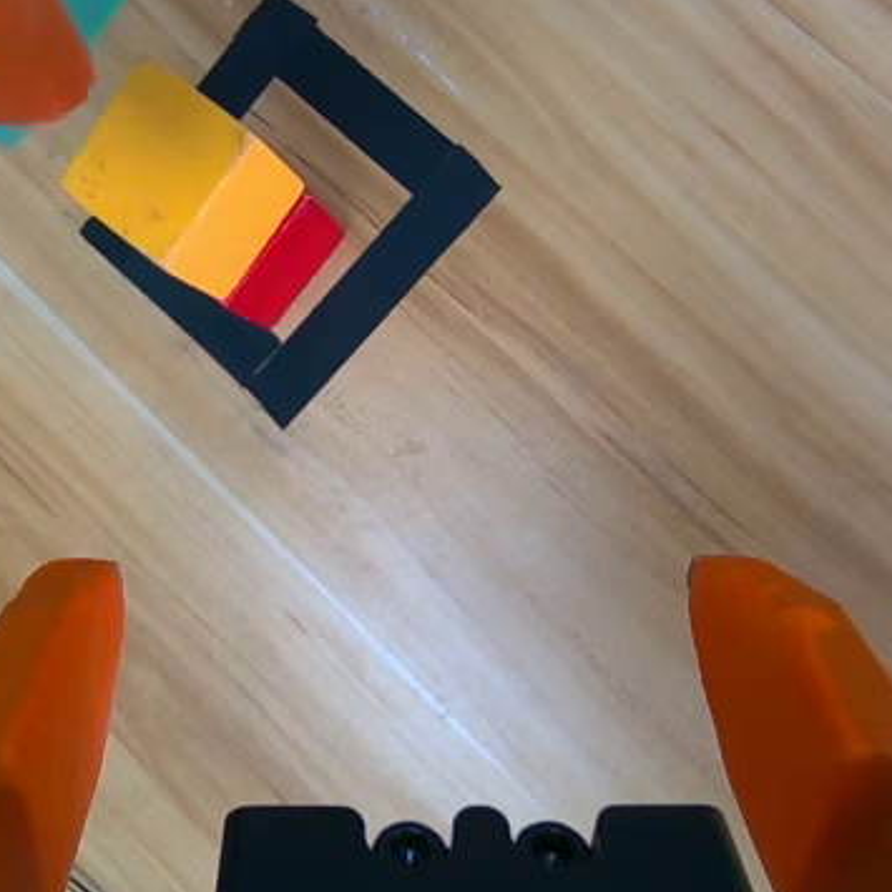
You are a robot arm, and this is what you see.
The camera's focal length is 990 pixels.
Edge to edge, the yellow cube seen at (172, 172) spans 2 inches.
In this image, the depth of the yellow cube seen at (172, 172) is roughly 10 inches.
